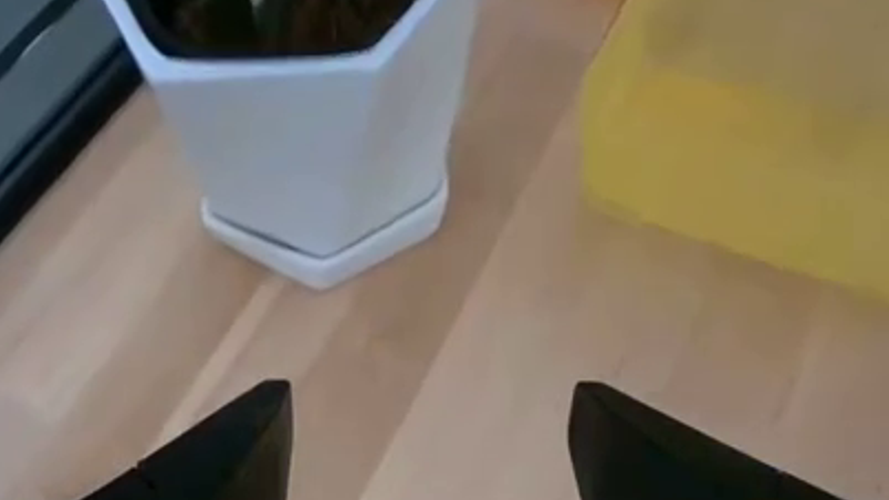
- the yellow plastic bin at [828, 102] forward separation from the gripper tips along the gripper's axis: 29 centimetres
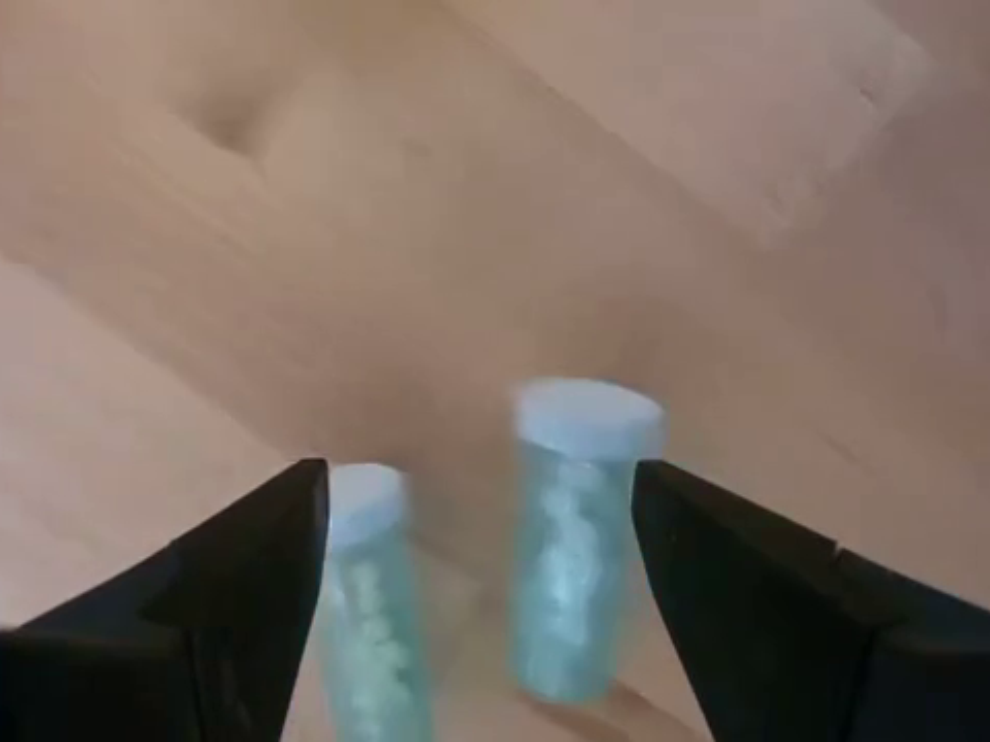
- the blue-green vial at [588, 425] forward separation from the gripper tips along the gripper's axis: 3 centimetres
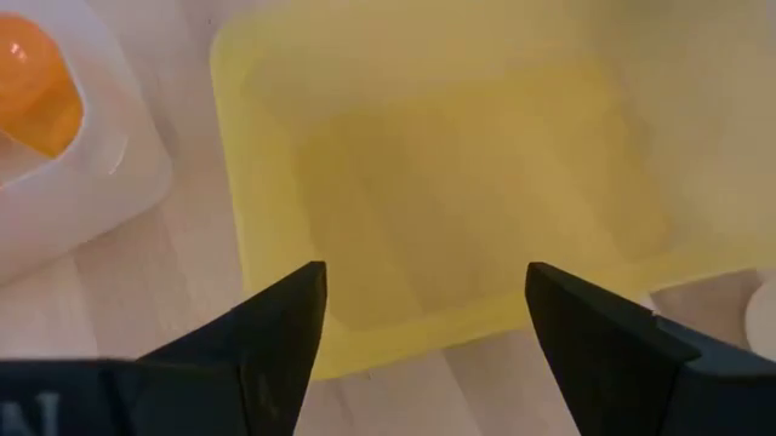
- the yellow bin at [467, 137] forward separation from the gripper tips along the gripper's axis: 11 centimetres
